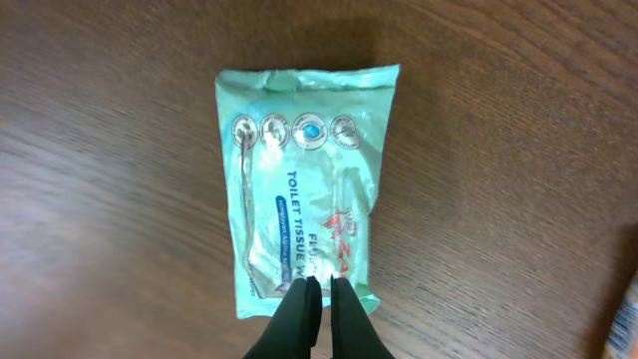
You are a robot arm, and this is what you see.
1. Compute the displacement from the fingertips to the green packet at column 304, row 116 in the end-effector frame. Measure in mm. Return JSON. Count right and up and forward as positive.
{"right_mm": -5, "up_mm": 41, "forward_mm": 51}
